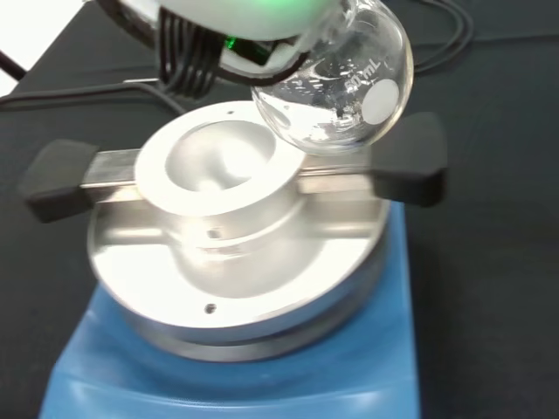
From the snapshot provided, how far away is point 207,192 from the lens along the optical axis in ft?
0.79

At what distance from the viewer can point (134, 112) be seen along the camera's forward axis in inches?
19.16

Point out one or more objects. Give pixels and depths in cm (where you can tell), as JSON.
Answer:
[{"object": "small clear round-bottom flask", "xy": [341, 88]}, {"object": "round hollow", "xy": [217, 165], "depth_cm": 24.7}]

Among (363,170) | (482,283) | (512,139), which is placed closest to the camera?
(363,170)

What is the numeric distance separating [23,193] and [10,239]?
0.575 feet

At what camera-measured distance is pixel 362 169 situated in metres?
0.22

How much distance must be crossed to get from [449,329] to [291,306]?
123mm

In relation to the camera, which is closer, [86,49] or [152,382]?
[152,382]

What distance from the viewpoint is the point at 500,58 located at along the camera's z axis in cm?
45.4

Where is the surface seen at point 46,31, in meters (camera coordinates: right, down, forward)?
(-0.291, -0.222, 0.667)

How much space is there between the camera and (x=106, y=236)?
9.88 inches

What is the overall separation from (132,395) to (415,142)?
15.9 centimetres

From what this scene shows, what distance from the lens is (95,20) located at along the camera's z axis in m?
0.63

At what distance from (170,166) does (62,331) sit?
15.8cm

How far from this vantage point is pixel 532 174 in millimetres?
359

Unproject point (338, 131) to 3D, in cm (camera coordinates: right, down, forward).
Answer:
(1.9, -2.6, 17.8)

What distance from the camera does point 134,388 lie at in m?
0.23

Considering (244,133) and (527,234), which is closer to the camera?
(244,133)
